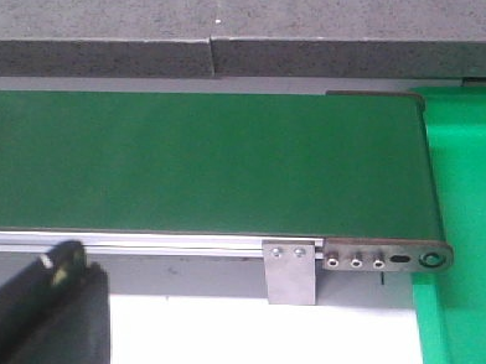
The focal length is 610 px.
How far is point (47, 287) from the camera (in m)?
0.093
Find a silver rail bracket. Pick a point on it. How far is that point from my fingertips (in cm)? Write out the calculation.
Where the fingertips would meet: pixel (300, 279), depth: about 11.7 cm
Silver rail bracket: pixel (290, 259), depth: about 39.5 cm
Ahead = object depth - fingertip depth = 39.5 - 11.7 = 27.8 cm
Right of the fingertips: about 0.1 cm
Down from the fingertips: about 6.4 cm
Straight-line distance = sqrt(ahead^2 + right^2 + down^2) = sqrt(27.8^2 + 0.1^2 + 6.4^2) = 28.5 cm
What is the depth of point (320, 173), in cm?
43.1
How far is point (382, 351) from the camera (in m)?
0.400
